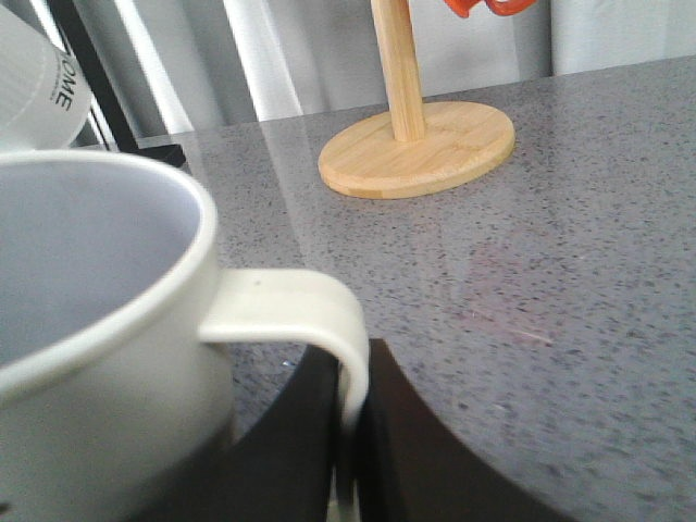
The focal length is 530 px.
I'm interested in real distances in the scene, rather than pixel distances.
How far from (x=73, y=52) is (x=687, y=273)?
375mm

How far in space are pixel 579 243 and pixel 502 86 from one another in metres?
0.241

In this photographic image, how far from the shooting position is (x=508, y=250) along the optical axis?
252mm

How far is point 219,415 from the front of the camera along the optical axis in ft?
0.305

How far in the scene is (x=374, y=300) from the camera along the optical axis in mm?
242

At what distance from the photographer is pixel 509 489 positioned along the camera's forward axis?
6.3 cm

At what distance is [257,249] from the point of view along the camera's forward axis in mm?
306

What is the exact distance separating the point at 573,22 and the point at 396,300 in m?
0.308

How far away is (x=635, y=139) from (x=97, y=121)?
1.203 ft

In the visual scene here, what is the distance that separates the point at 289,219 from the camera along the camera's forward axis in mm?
329

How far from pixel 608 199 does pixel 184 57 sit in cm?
41.0

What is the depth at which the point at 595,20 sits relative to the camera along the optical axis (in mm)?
411

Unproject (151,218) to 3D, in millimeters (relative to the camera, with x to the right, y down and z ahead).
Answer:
(-38, -6, 106)

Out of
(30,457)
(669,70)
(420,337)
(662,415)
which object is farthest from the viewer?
(669,70)

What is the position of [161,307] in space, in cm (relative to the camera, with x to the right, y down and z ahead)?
(-2.3, 0.8, 6.9)

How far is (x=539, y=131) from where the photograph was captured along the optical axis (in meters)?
0.356

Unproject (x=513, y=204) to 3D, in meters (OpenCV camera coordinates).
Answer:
(0.090, -0.023, 0.285)

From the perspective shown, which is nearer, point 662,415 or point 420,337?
point 662,415

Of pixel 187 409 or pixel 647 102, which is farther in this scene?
pixel 647 102

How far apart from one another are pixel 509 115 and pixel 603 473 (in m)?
0.289

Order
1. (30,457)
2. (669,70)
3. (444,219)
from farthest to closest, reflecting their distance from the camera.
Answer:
(669,70)
(444,219)
(30,457)

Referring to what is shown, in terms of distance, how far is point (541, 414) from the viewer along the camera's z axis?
0.175 meters

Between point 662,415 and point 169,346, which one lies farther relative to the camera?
point 662,415
